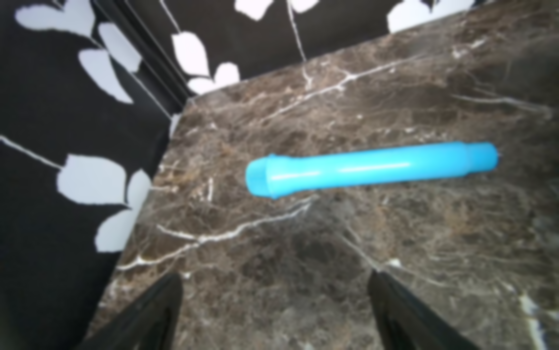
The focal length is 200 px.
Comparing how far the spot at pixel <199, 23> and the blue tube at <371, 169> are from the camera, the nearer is the blue tube at <371, 169>.
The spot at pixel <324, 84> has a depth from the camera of 326 millimeters.
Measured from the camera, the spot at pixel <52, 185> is 263 millimeters away.
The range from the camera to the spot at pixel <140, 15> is 382 millimeters.
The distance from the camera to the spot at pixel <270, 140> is 302 millimeters.
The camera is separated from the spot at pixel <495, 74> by 231 millimeters.
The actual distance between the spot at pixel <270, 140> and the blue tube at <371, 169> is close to 156 millimeters.
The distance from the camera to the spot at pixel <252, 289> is 199 millimeters.
